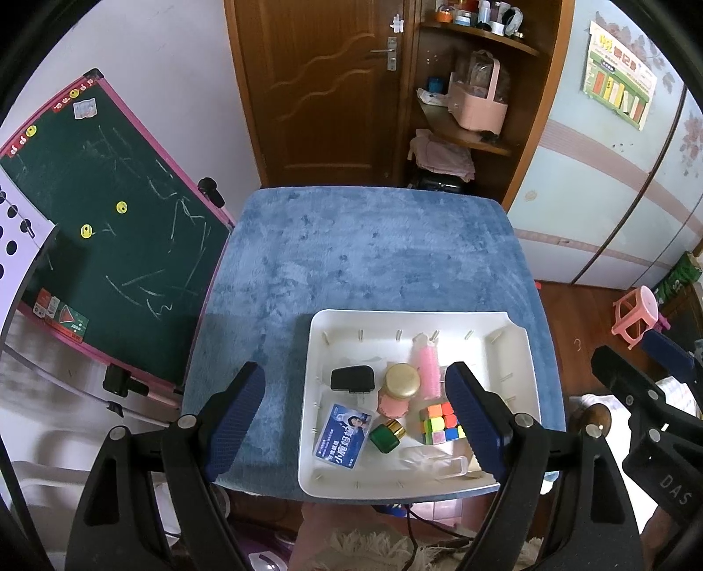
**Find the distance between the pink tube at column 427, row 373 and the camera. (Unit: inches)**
around 14.2 inches

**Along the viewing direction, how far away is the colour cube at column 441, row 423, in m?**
around 0.303 meters

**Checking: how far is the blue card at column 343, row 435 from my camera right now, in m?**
around 0.311 meters

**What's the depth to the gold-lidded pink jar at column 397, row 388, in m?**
around 0.352 meters

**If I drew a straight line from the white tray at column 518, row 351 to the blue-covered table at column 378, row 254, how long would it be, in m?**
around 0.310 meters

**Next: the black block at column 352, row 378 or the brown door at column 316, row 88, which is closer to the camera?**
the black block

